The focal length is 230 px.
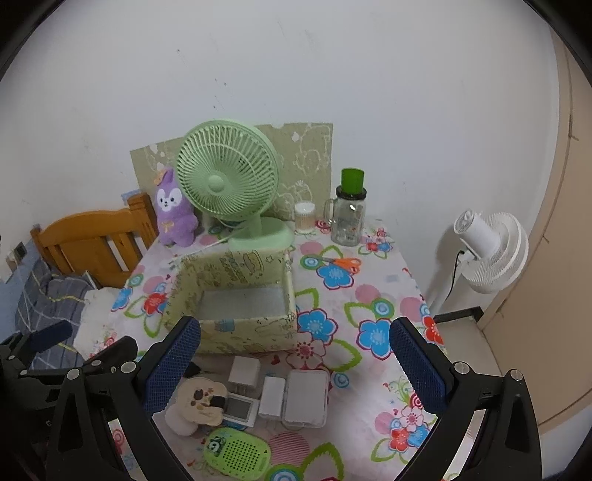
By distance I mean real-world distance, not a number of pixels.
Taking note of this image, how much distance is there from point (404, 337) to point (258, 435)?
285mm

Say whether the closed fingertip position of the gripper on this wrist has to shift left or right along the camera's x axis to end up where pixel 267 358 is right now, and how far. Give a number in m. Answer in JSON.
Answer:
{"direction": "left", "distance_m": 0.046}

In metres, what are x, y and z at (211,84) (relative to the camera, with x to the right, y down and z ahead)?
(-0.211, -0.430, 0.437)

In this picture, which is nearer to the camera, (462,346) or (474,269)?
(474,269)

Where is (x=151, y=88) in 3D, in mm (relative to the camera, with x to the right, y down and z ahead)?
(-396, -454, 411)

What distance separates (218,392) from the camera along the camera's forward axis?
27.2 cm

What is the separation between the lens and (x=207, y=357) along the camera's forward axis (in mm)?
344

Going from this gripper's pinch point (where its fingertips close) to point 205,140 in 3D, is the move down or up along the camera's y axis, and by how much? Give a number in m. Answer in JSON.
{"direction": "up", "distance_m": 0.234}

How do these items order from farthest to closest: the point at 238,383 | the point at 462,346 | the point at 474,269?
the point at 462,346, the point at 474,269, the point at 238,383

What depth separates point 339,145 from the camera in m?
0.558

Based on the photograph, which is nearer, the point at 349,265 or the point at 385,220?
the point at 349,265

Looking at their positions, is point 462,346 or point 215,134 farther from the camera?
point 462,346

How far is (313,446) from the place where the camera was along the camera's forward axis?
9.00 inches

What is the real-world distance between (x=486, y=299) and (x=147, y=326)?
65.72 inches

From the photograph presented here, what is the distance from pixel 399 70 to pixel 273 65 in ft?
1.086

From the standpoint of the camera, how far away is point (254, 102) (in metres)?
0.479

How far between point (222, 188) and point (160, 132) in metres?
0.353

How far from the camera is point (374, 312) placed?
1.342 feet

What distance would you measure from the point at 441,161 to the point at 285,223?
0.535 m

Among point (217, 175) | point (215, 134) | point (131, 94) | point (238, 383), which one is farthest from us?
point (131, 94)

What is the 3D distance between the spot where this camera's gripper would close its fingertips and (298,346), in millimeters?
264

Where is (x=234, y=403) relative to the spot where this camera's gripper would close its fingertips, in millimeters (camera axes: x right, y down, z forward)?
(-88, 179, 138)

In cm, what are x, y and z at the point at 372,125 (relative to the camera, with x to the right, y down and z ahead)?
(21.0, -34.5, 51.8)

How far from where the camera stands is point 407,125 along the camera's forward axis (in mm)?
510

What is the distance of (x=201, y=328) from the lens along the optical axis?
28.8cm

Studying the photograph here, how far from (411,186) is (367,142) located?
0.206m

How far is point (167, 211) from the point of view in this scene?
0.550 m
